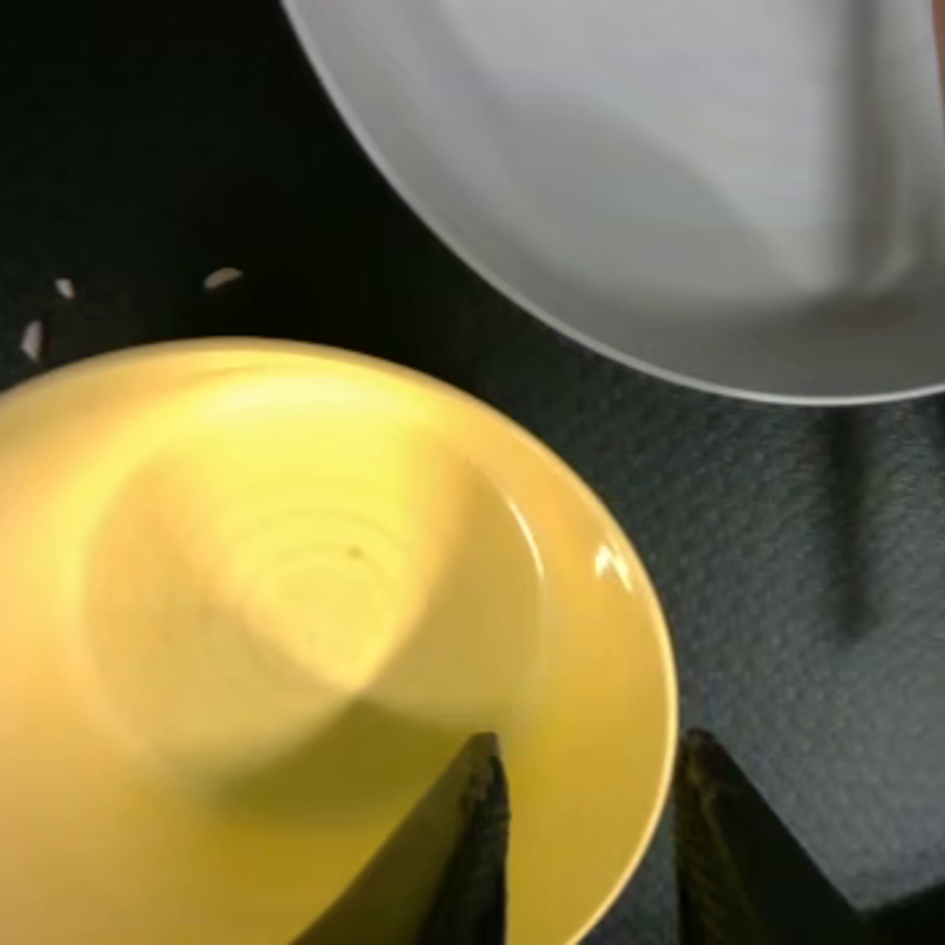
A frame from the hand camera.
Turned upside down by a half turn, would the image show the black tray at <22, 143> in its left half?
no
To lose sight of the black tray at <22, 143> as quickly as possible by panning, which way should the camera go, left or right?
right
